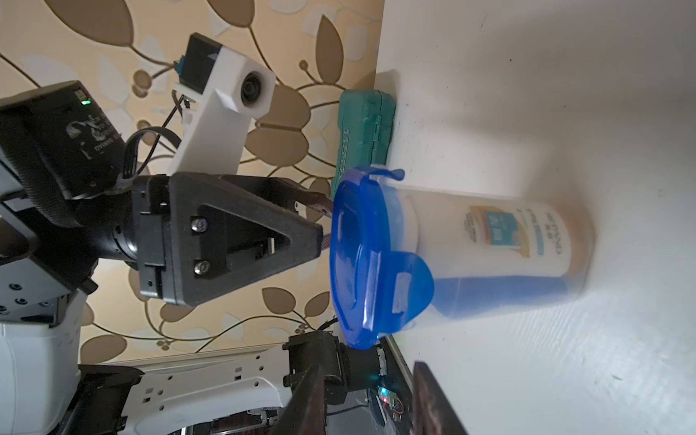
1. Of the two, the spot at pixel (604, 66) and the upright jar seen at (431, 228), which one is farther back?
The spot at pixel (604, 66) is the farther one.
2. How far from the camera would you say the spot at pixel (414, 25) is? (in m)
Roughly 0.367 m from the viewpoint.
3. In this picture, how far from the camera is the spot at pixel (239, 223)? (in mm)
Estimated at 172 mm.
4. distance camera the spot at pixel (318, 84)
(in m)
The camera is 0.558 m from the spot at pixel (318, 84).
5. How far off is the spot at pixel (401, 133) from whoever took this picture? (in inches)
Close to 15.7 in.
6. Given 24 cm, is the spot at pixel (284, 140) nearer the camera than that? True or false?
False.
